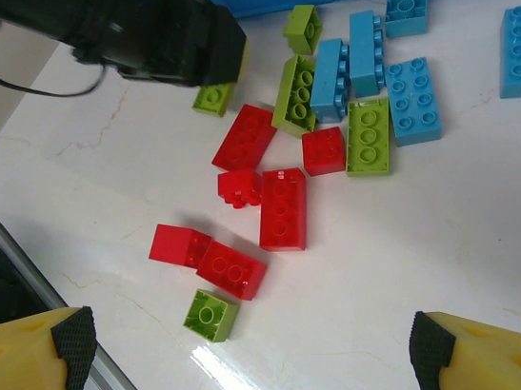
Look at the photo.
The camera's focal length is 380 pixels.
1. Sweeping the light blue brick @ (330, 82) farther from the light blue lego @ (413, 106): fingers go on which side of the light blue brick @ (330, 82), left or right, in the camera view?
Options: right | left
right
2. As the wrist camera sees it, which direction, right or left, takes the gripper away from contact with the light blue lego @ (413, 106)?
Options: left | right
left
3. To drag a selection box from the center of the red lego @ (284, 186) to the center of the light blue brick @ (330, 82) in top-origin pixel coordinates, would the y displacement be positive or negative?
Options: negative | positive
negative
